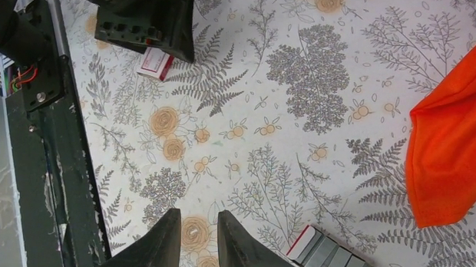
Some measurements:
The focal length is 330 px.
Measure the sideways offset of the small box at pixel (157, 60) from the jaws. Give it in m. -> 0.056 left
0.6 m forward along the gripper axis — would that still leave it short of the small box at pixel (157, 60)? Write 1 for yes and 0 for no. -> 0
